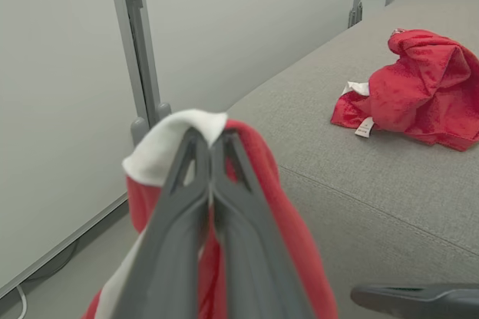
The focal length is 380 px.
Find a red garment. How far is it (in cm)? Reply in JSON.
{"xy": [425, 103], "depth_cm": 43.2}
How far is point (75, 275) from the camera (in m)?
0.780
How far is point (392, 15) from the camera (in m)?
0.959
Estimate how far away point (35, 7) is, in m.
0.591
